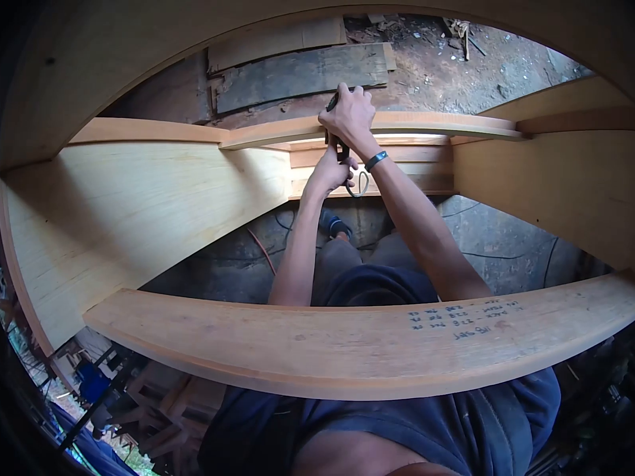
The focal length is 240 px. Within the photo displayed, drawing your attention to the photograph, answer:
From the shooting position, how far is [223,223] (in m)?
0.68

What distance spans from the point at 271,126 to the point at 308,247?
385 millimetres

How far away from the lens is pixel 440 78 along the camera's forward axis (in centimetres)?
112.3

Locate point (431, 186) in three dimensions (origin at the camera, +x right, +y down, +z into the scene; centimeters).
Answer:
(62.1, -28.0, 120.8)

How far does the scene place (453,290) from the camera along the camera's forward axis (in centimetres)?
30.1

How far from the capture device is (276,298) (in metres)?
0.41

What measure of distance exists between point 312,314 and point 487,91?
5.653ft

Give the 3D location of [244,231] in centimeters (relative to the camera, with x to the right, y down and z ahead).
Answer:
(-47.8, -4.3, 155.8)

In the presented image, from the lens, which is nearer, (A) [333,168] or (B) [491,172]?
(A) [333,168]

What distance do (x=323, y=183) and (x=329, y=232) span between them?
3.204 ft

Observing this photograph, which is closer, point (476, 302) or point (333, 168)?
point (476, 302)

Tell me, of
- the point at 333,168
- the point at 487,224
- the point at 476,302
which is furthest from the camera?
the point at 487,224

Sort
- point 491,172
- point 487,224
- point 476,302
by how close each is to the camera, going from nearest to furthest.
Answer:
1. point 476,302
2. point 491,172
3. point 487,224

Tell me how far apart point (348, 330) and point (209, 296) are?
193.0 cm

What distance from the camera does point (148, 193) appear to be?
0.38m

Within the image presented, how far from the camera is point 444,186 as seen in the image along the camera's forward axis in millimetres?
1193

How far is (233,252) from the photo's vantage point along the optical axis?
5.194 ft

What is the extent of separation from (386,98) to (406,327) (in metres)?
1.36

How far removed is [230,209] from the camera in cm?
70.7

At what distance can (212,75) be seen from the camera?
1.28 metres

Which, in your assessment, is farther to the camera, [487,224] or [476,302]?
[487,224]

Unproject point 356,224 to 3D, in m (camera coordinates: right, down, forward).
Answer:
(0.226, -0.076, 1.402)

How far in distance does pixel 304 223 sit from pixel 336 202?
0.96 metres
